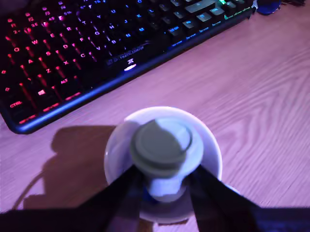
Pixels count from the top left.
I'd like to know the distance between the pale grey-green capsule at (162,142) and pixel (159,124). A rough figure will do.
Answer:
Best guess: 0.01 m.
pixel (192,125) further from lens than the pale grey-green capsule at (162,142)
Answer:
Yes
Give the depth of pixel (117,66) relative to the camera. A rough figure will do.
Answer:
Depth: 0.24 m.
